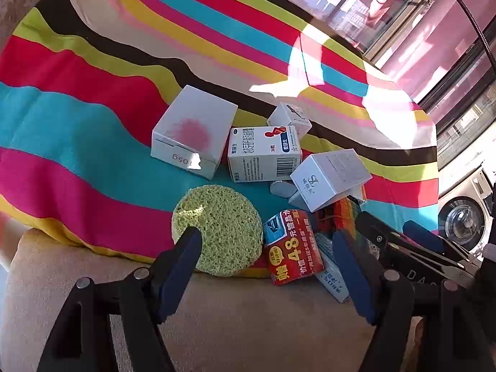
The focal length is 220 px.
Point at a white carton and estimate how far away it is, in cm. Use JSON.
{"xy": [189, 135], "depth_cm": 18.1}
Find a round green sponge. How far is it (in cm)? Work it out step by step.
Pixel: (227, 220)
Opposite edges: (187, 192), (249, 266)
Size in the image = √((249 - 187)² + (266 - 192)²) = 97 px
Actual size ≈ 7.6 cm
Depth = focal length · actual size / size in the image = 220 · 7.6 / 97 = 17.2 cm
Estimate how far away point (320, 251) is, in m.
0.179
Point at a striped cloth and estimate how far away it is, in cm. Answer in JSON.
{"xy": [137, 25], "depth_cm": 24.0}
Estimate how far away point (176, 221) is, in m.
0.151
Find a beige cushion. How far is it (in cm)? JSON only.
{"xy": [249, 345], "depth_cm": 11.2}
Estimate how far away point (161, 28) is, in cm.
27.6
